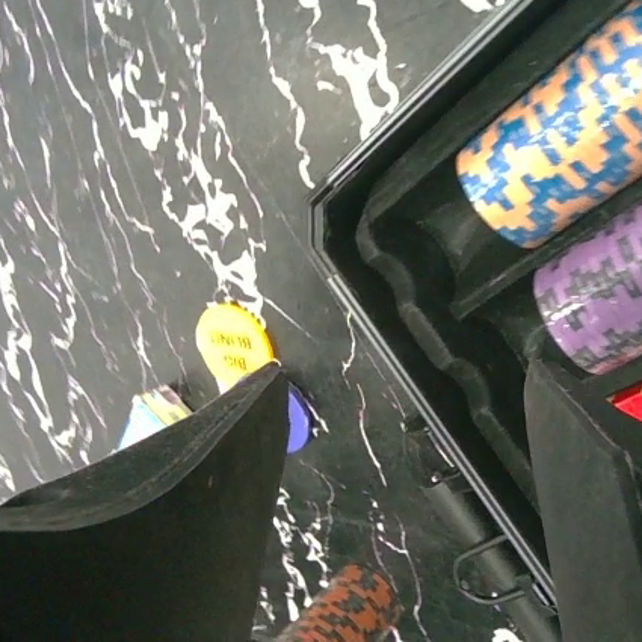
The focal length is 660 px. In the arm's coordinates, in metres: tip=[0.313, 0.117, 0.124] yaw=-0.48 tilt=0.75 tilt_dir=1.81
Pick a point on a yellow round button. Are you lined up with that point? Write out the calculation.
Yellow round button: at (234, 346)
Going straight down, the gripper lands at: (521, 267)
Gap right in the picture ≈ -0.161 m
Gap up in the picture ≈ -0.074 m
Picture right, in the arm's axes = (cos(yaw), sin(yaw)) = (cos(-0.48), sin(-0.48)) = (0.887, -0.462)
Picture up, in the arm's axes = (-sin(yaw), cos(yaw)) = (0.462, 0.887)
Move = gap right × picture right + gap up × picture up = -0.161 × (0.887, -0.462) + (-0.074) × (0.462, 0.887) = (-0.177, 0.009) m
Goal = tip + move = (0.313, 0.117) + (-0.177, 0.009) = (0.136, 0.126) m
Distance to move = √((-0.177)² + 0.009²) = 0.177 m
Lined up (within 0.02 m)? 0.177 ≥ 0.02, so no
